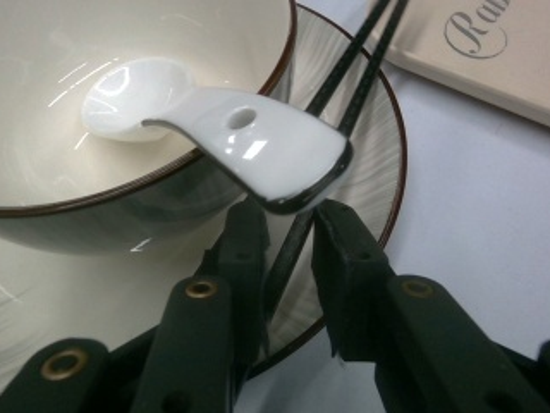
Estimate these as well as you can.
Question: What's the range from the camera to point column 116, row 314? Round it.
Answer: 0.12 meters

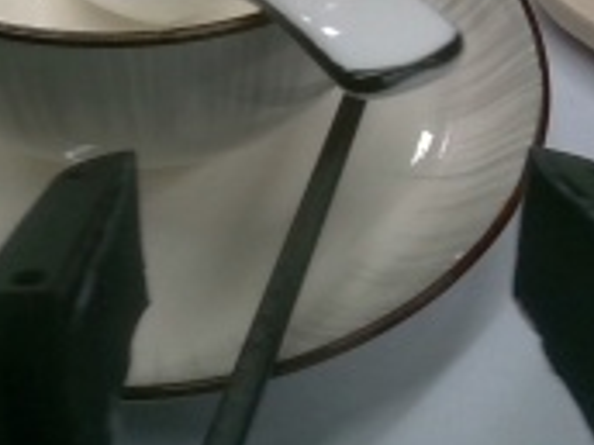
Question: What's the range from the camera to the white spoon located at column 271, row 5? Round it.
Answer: 0.10 meters

